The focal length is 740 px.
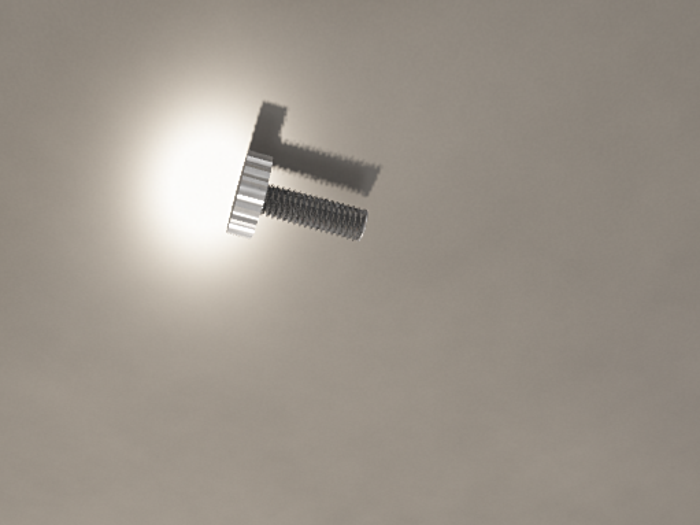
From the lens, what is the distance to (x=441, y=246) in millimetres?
232

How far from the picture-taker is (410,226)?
22.7 centimetres

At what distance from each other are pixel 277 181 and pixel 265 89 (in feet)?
0.096

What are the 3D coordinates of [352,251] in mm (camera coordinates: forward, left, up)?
(233, -1, 4)

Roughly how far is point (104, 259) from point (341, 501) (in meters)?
0.150

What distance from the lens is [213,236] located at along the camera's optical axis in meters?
0.229

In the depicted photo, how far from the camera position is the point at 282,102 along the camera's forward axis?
20.1 cm

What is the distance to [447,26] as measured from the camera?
0.189 m

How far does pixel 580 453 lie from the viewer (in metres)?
0.295

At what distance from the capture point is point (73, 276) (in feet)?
0.782

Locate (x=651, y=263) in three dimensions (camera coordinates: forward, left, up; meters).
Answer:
(0.237, -0.095, 0.000)

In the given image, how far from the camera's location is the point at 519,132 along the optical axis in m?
0.208

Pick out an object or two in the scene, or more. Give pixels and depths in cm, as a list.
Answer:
- bolt (286,204): 20.5 cm

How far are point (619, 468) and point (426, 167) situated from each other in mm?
163
